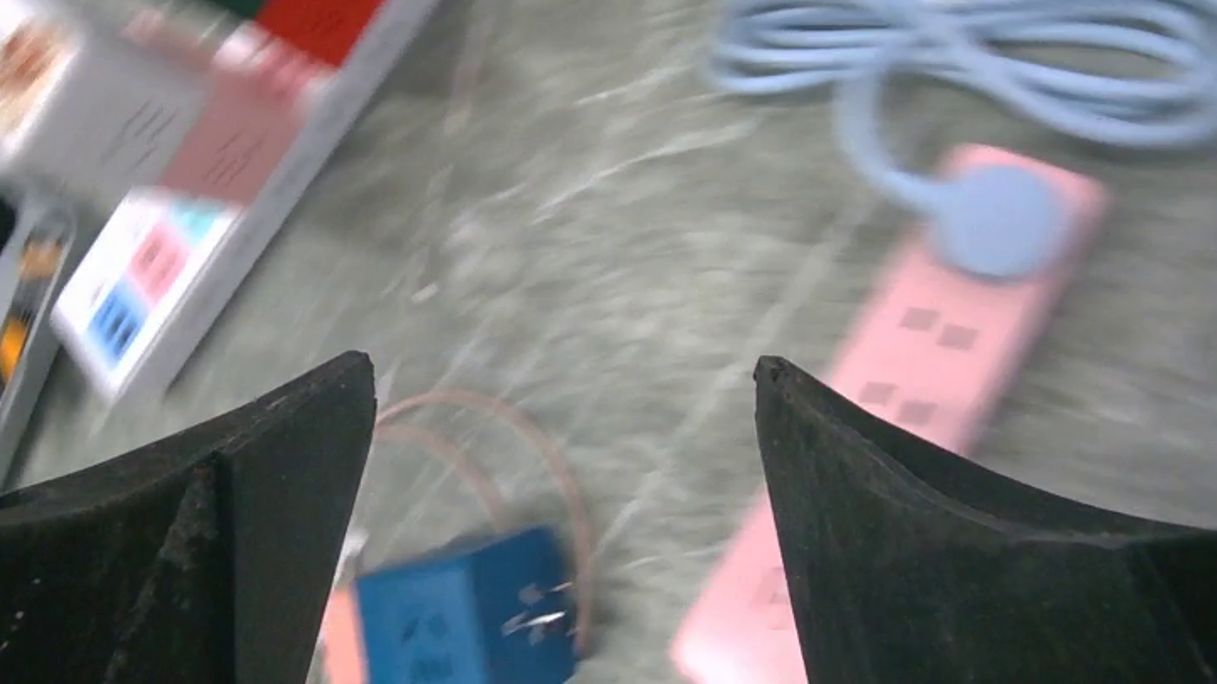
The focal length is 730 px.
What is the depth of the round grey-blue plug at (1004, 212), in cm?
22.4
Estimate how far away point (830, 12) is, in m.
0.295
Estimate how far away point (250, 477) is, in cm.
9.5
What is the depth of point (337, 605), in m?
0.313
